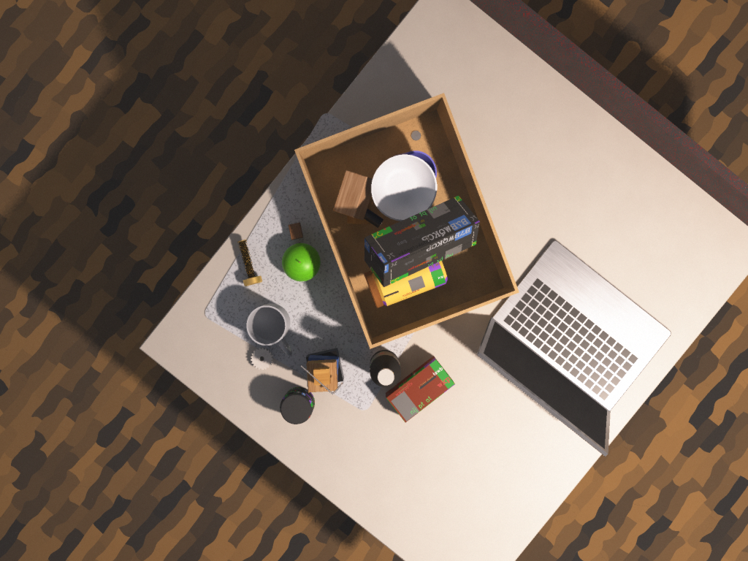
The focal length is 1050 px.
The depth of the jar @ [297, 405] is 2.05 m.
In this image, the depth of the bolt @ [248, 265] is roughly 2.11 m.
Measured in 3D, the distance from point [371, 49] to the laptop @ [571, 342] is 1.04 m.
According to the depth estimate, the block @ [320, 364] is 1.97 m from the camera.
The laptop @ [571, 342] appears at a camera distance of 2.13 m.
